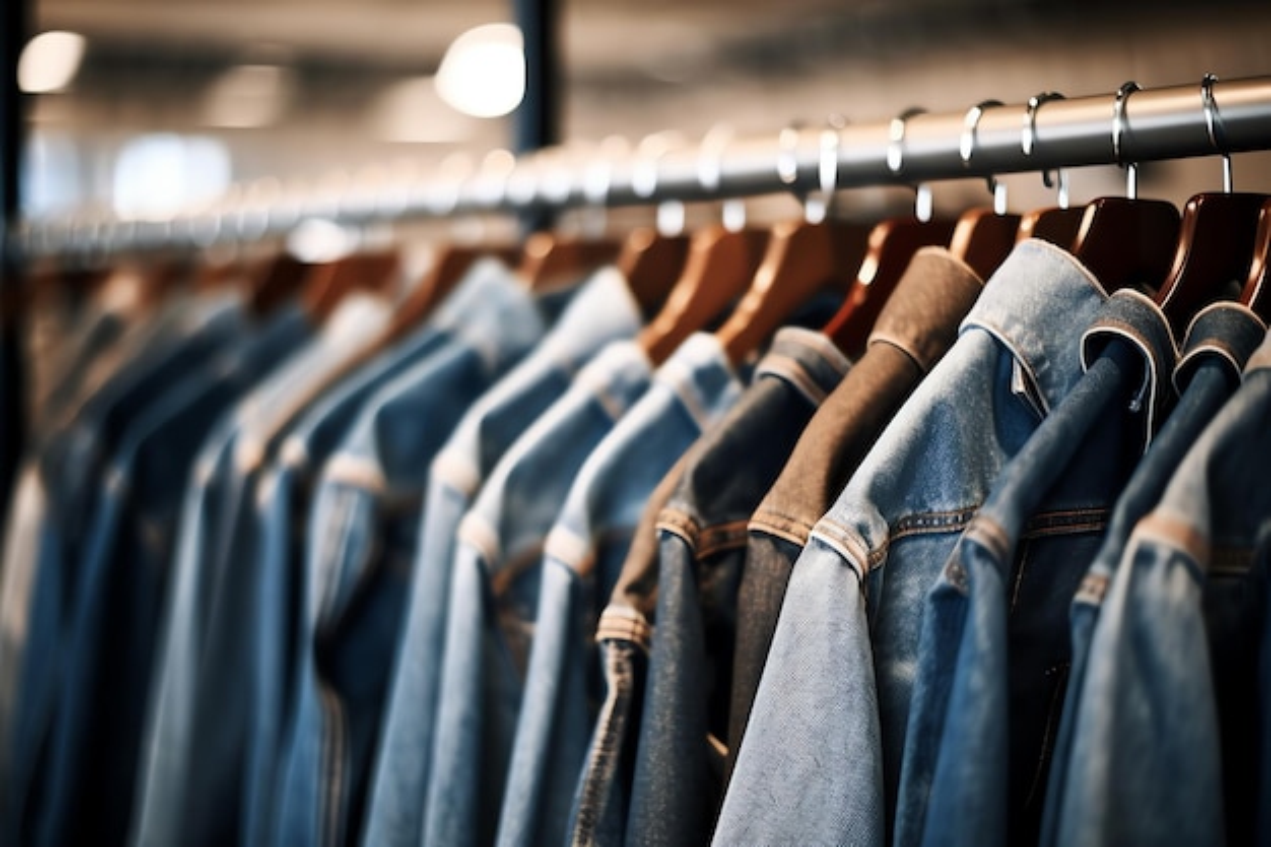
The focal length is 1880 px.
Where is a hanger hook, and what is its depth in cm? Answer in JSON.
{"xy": [1215, 126], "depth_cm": 103.4}
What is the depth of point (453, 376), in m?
1.406
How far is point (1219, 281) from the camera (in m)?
1.085
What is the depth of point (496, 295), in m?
1.428
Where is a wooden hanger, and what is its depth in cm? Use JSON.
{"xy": [1127, 226], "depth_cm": 109.9}
